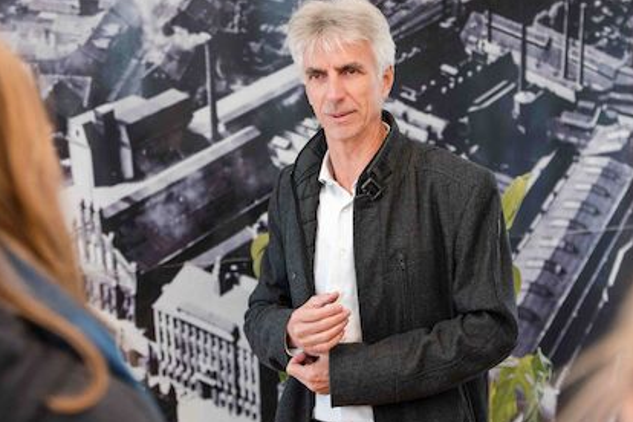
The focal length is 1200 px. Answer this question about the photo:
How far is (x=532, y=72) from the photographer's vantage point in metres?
4.00

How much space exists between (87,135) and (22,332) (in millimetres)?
2054

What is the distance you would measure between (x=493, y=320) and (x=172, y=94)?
117 cm

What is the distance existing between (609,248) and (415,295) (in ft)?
5.62

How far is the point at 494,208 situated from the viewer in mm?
2748

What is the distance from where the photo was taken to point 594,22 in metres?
4.12

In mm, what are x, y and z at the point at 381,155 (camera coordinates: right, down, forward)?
(149, -128, 2756)

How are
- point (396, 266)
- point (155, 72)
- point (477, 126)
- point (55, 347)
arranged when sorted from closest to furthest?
point (55, 347) < point (396, 266) < point (155, 72) < point (477, 126)

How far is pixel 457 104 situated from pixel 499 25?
12.1 inches

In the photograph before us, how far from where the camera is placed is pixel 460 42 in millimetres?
3824

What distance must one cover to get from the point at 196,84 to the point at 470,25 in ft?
3.22

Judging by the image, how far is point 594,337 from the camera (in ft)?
13.9

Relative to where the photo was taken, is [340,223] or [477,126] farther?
[477,126]

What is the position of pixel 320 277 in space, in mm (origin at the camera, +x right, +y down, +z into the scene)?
(9, 156, 2834)

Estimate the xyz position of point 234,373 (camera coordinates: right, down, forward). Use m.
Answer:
(-0.23, 0.47, 3.50)

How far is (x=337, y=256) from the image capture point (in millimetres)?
2808

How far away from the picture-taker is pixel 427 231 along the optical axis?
2741mm

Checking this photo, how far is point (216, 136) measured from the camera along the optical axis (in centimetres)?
341

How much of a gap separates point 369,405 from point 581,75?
1.84 metres

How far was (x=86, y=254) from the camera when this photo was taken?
3.25 m

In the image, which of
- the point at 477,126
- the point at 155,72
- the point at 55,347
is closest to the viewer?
the point at 55,347

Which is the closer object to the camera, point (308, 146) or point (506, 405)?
point (308, 146)

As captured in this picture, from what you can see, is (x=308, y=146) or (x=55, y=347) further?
(x=308, y=146)
